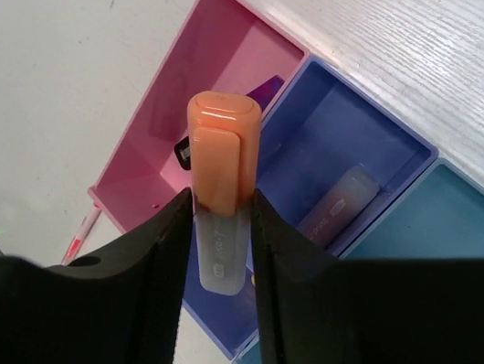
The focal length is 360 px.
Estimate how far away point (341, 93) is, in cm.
23.4
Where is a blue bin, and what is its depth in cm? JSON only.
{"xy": [447, 216], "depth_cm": 21.5}
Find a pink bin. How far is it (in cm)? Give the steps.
Location: (227, 48)
Edge pixels: (110, 216), (260, 15)
Apparent size = sqrt((260 - 110)**2 + (216 - 15)**2) = 251 px
True size ~ 17.6 cm
Distance = focal length * true size / apparent size = 360 * 17.6 / 251 = 25.2 cm
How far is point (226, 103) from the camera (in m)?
0.11
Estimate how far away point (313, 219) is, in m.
0.24
